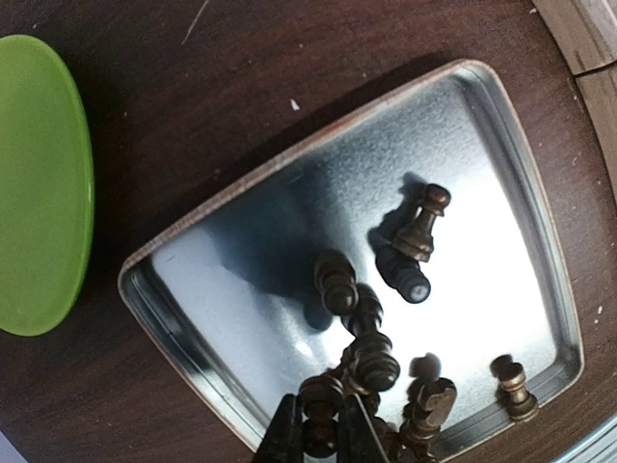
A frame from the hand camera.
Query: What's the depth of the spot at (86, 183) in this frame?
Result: Approx. 99 mm.
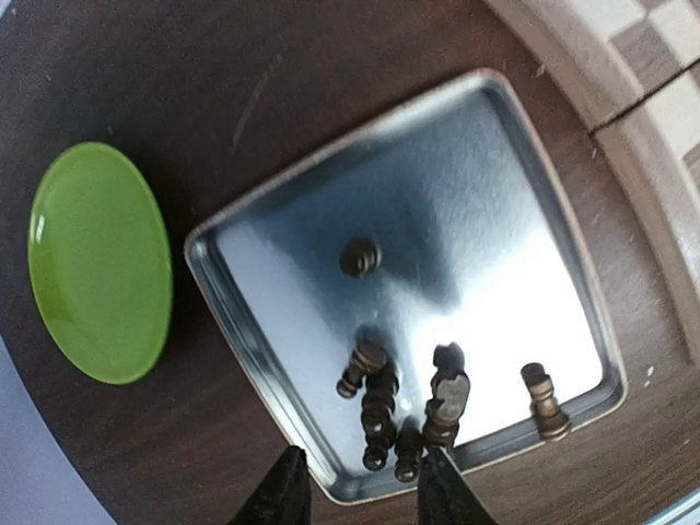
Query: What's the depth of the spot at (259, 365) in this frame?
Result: Approx. 187 mm.
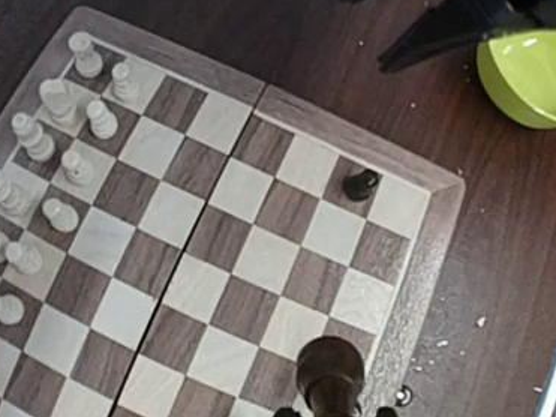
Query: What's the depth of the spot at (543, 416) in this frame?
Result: Approx. 301 mm.
